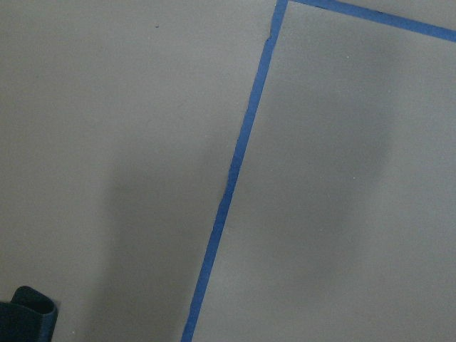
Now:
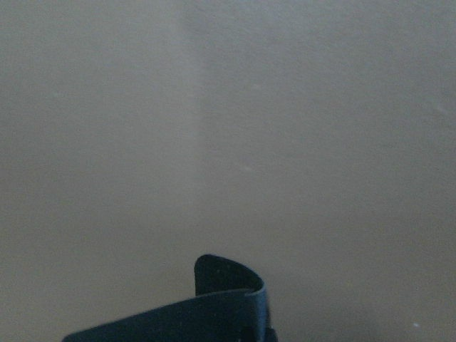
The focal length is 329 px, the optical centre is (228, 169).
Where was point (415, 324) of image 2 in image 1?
[73, 332]
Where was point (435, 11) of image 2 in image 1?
[124, 198]
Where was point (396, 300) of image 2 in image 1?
[68, 318]
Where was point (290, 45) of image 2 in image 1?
[62, 186]
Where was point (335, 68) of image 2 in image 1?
[78, 204]
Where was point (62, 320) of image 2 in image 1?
out of view
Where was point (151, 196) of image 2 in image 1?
out of view
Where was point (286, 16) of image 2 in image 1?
[65, 173]
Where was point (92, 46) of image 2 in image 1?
out of view
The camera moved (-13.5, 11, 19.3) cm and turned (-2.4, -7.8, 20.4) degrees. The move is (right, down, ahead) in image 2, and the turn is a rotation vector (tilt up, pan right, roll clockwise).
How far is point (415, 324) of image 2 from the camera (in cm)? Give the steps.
Same point in image 1: (73, 332)
Lens distortion: small
With the camera's turn undone = (73, 332) rotated by (2.4, 7.8, -20.4) degrees = (185, 343)
Shift in x = 185 - 415 = -230 px
Pixels from centre = 185 - 228 = -43 px
Depth = (focal length * move right - pixels from centre * move ahead) / shift = (329 * (-13.5) - (-43) * 19.3) / (-230) = (-4441.5 - (-829.9)) / (-230) = -3611.6 / (-230) = 15.7 cm
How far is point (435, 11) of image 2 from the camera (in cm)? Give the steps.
Same point in image 1: (124, 198)
Lens distortion: small
With the camera's turn undone = (124, 198) rotated by (2.4, 7.8, -20.4) degrees = (184, 209)
Shift in x = 184 - 435 = -251 px
Pixels from centre = 184 - 228 = -44 px
Depth = (focal length * move right - pixels from centre * move ahead) / shift = (329 * (-13.5) - (-44) * 19.3) / (-251) = (-4441.5 - (-849.2)) / (-251) = -3592.3 / (-251) = 14.3 cm
